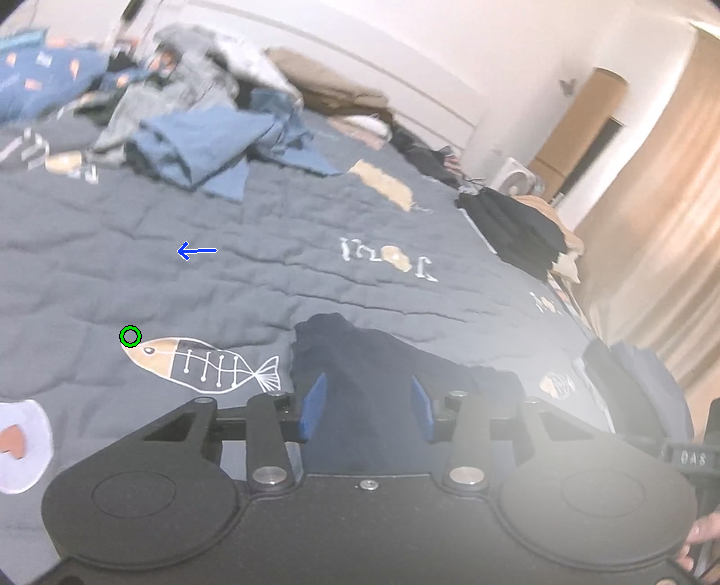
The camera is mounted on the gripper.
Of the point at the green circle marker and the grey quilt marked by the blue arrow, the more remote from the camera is the grey quilt marked by the blue arrow.
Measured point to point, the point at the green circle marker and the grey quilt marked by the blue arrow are 4.7 in apart.
